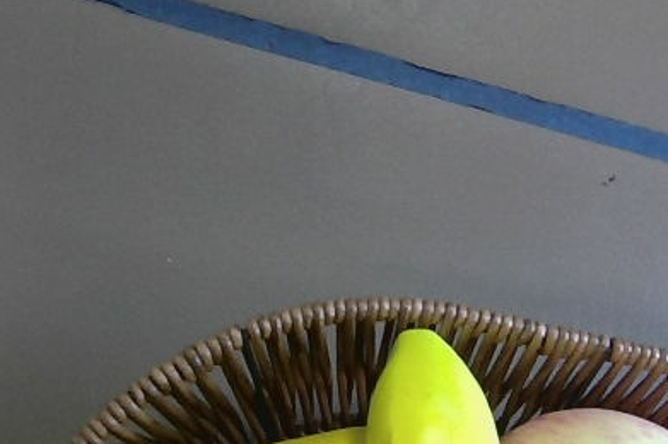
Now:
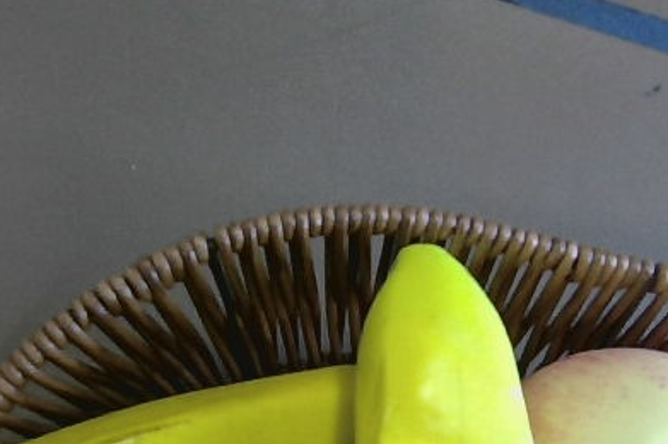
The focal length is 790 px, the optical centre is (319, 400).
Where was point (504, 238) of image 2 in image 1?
[485, 321]
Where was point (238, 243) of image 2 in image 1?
[266, 332]
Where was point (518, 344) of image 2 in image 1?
[499, 404]
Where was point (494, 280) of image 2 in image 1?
[477, 354]
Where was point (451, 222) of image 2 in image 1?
[441, 310]
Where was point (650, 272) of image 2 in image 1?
[606, 345]
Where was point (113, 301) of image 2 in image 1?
[165, 383]
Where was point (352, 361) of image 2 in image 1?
[360, 423]
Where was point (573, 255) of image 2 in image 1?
[541, 333]
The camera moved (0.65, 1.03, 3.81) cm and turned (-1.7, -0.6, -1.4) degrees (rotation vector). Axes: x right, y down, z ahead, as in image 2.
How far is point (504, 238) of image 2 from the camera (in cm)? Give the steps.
In image 1: (485, 321)
Lens distortion: small
Corrected for the turn = (485, 321) rotated by (1.7, 0.6, 1.4) degrees = (496, 301)
Parallax in y = 301 - 238 = 63 px
Pixels from centre = 301 - 400 = -99 px
Depth = (focal length * move down - pixels from centre * move ahead) / parallax = (790 * 1.03 - (-99) * 3.81) / 63 = (813.7 - (-377.19)) / 63 = 1190.89 / 63 = 18.9 cm
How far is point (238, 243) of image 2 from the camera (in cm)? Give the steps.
In image 1: (266, 332)
Lens distortion: small
Corrected for the turn = (266, 332) rotated by (1.7, 0.6, 1.4) degrees = (276, 307)
Parallax in y = 307 - 243 = 64 px
Pixels from centre = 307 - 400 = -93 px
Depth = (focal length * move down - pixels from centre * move ahead) / parallax = (790 * 1.03 - (-93) * 3.81) / 64 = (813.7 - (-354.33)) / 64 = 1168.03 / 64 = 18.3 cm
